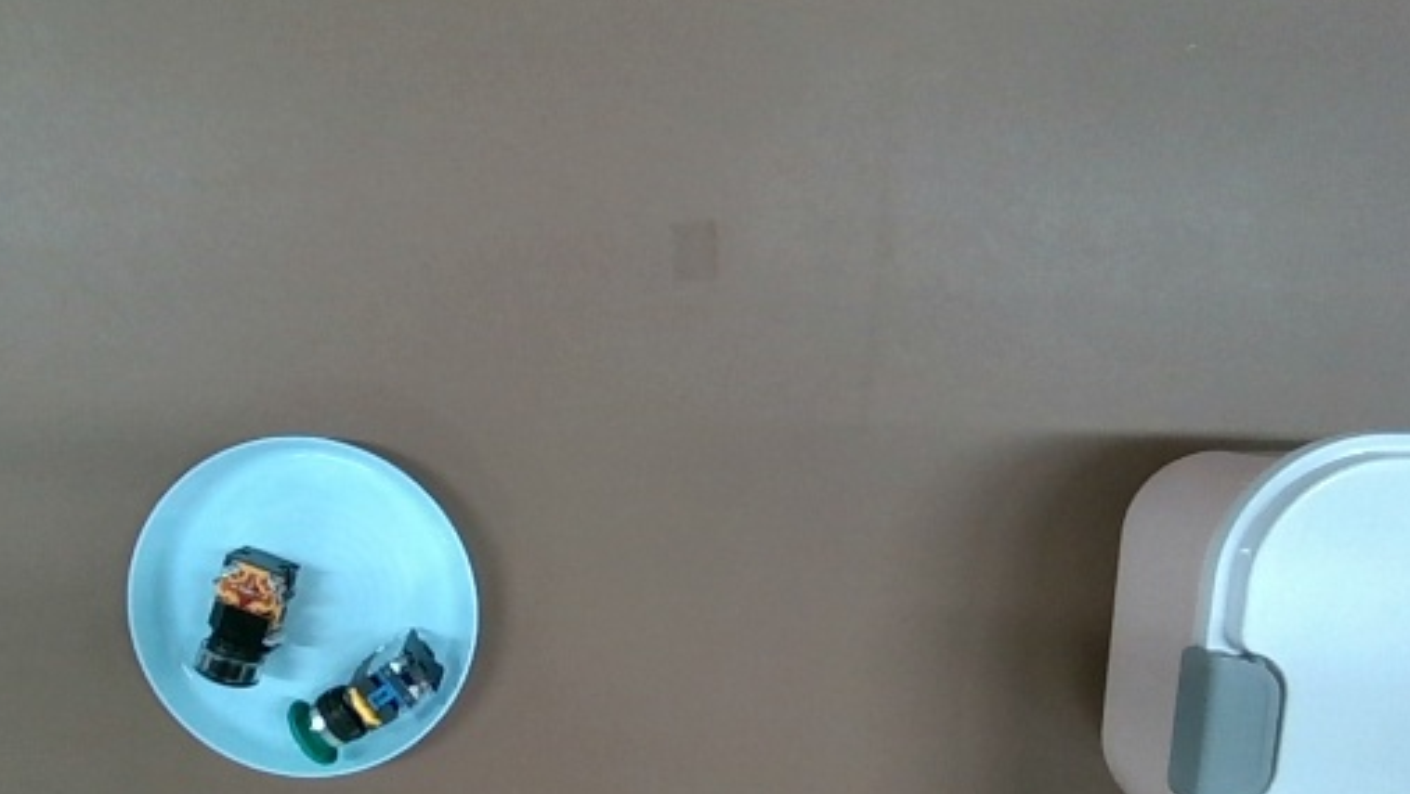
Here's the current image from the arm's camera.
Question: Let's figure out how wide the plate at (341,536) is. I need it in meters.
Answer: 0.189 m

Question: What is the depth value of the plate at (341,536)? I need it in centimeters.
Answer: 57.4 cm

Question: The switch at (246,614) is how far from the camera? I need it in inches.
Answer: 21.7 in

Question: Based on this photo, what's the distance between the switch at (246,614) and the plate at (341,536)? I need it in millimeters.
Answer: 63 mm

